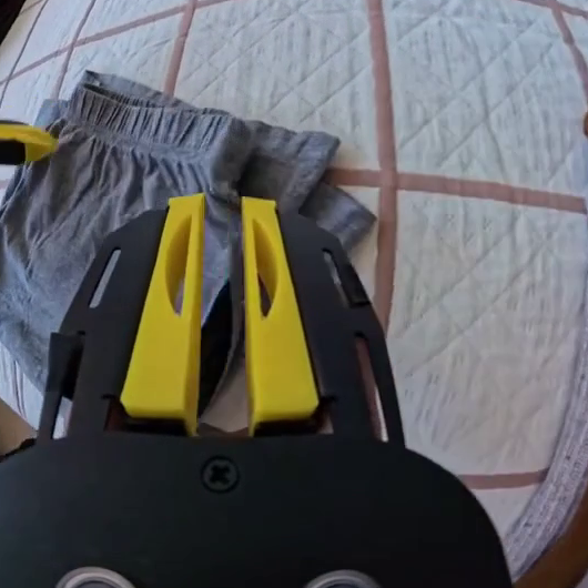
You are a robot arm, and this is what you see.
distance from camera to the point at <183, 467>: 4.9 centimetres
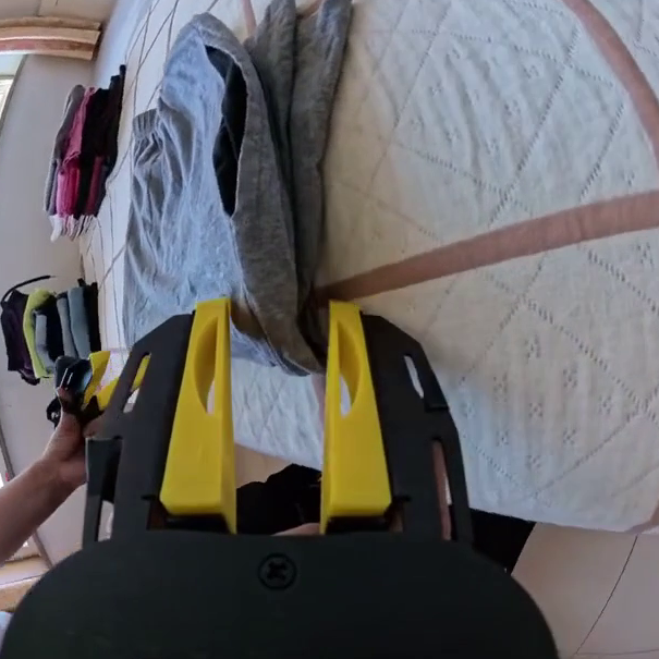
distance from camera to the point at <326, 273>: 17.6 centimetres
